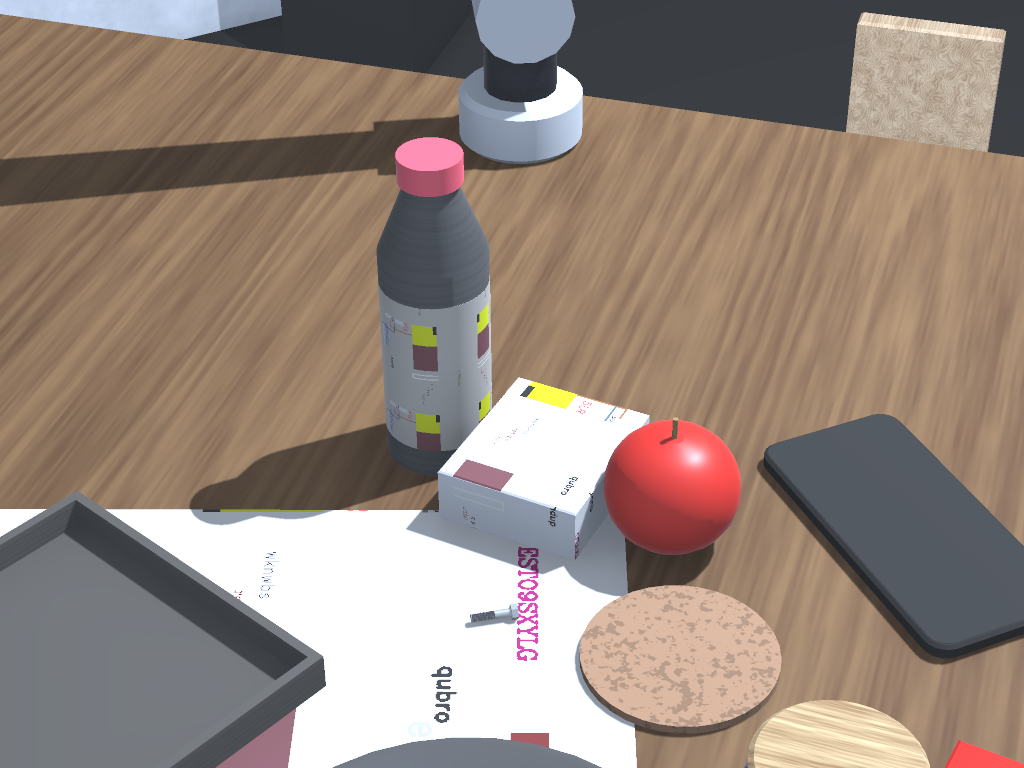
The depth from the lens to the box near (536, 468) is 90.7 cm.
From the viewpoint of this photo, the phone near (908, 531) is 90.0 cm away.
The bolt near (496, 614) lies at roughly 86.3 cm from the camera.
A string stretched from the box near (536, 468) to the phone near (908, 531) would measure 17.1 cm.
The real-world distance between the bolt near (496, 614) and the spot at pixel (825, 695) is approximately 14.5 cm.
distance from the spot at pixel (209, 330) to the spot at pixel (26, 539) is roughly 19.2 cm
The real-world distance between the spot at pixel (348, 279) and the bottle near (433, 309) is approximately 20.4 cm.
